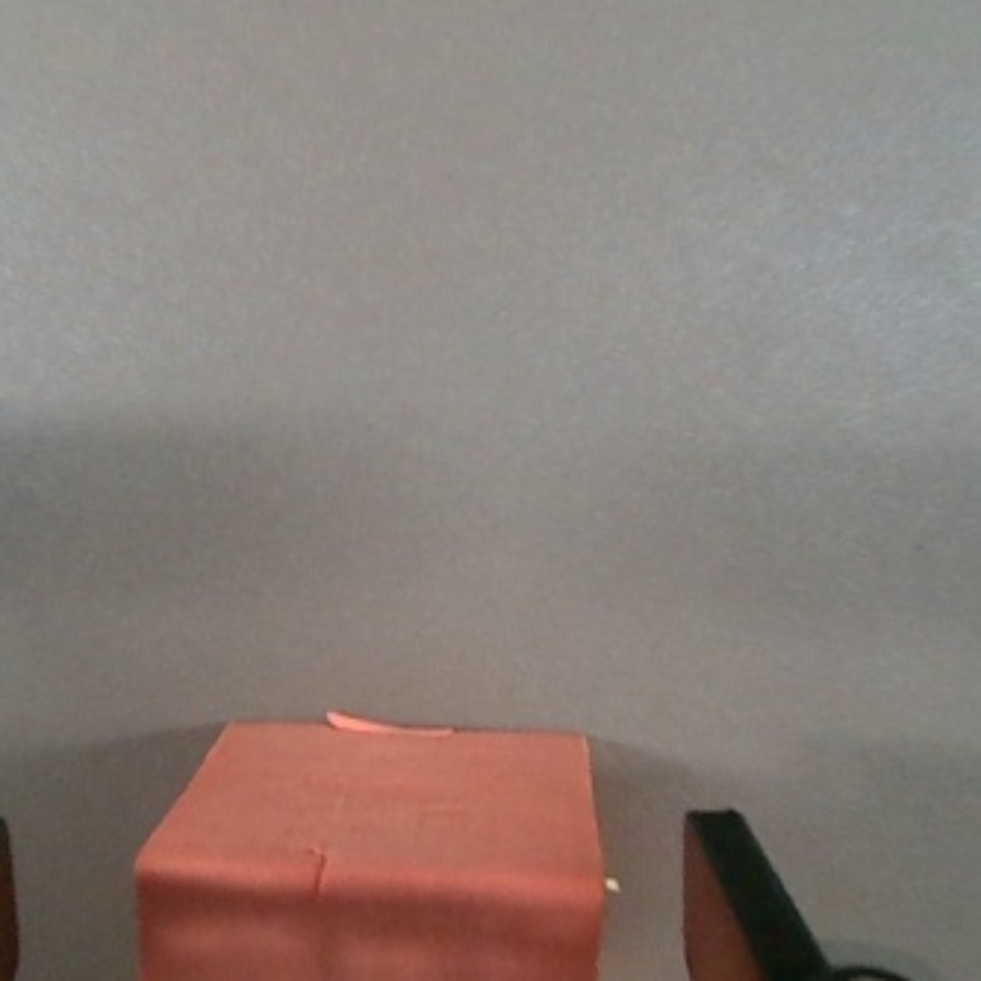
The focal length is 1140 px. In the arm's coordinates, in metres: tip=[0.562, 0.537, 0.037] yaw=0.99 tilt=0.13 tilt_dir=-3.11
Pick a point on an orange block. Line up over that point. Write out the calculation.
Orange block: pixel (366, 914)
Going straight down, the gripper lands at: (350, 831)
Gap right in the picture: about 0.004 m
Gap up in the picture: about -0.003 m
Picture right, in the arm's axes = (cos(yaw), sin(yaw)) = (cos(0.99), sin(0.99)) = (0.549, 0.836)
Picture up, in the arm's axes = (-sin(yaw), cos(yaw)) = (-0.836, 0.549)
Move = gap right * picture right + gap up * picture up = 0.004 * (0.549, 0.836) + (-0.003) * (-0.836, 0.549) = (0.005, 0.002) m
Target = tip + move = (0.562, 0.537) + (0.005, 0.002) = (0.567, 0.539) m
Distance to move = sqrt(0.005^2 + 0.002^2) = 0.005 m
Lined up before moving (within 0.02 m)? 0.005 < 0.02, so yes
